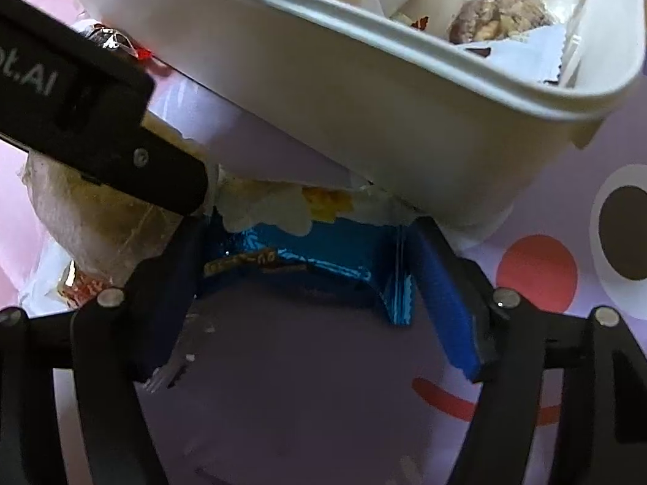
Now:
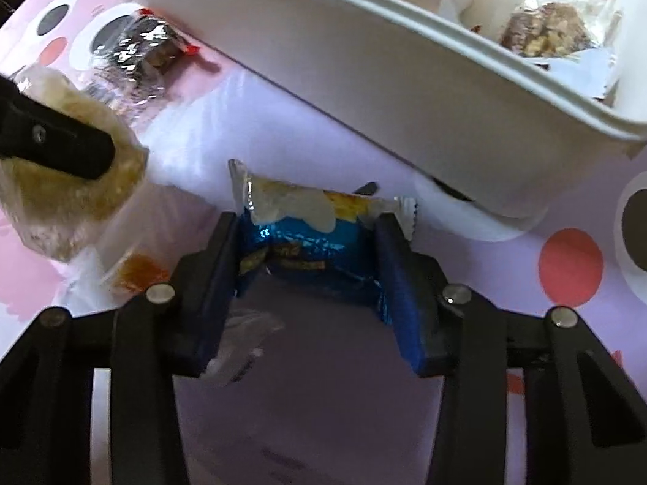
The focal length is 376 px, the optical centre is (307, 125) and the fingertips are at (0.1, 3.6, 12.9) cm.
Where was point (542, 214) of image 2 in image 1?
[499, 220]
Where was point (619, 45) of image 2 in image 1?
[584, 24]
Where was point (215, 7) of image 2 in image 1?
[157, 17]
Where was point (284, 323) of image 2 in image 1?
[215, 325]
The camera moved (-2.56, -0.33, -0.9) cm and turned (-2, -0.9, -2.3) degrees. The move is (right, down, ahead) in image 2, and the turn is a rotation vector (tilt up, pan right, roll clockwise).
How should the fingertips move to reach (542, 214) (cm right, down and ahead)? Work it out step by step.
In image 1: (499, 220)
Lens distortion: too large to triangulate
Depth by eye ~ 13.0 cm
Right of the camera ~ 9.7 cm
Down from the camera ~ 3.7 cm
Offset = (right, down, depth) - fingertips = (9.7, 3.7, 13.0) - (0.1, 3.6, 12.9) = (9.6, 0.1, 0.1) cm
If I closed now, would that point be between the fingertips? no
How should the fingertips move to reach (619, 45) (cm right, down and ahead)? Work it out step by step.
In image 1: (584, 24)
Lens distortion: too large to triangulate
Depth by eye ~ 11.7 cm
Right of the camera ~ 13.4 cm
Down from the camera ~ -3.4 cm
Offset = (right, down, depth) - fingertips = (13.4, -3.4, 11.7) - (0.1, 3.6, 12.9) = (13.3, -7.0, -1.2) cm
If I closed now, would that point be between the fingertips? no
